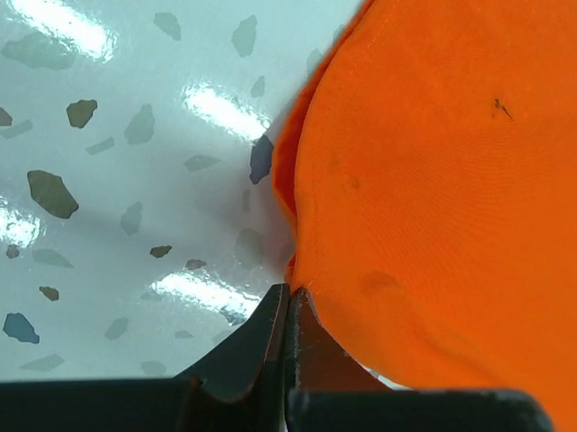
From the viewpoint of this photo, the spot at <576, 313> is 294 mm away.
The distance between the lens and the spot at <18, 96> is 158 mm.
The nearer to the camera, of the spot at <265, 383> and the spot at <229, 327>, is the spot at <265, 383>.
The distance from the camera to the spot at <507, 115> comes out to 231 mm.
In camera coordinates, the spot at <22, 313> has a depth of 172 mm.
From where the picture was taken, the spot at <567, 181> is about 260 mm away.
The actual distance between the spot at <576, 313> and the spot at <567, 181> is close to 104 mm.
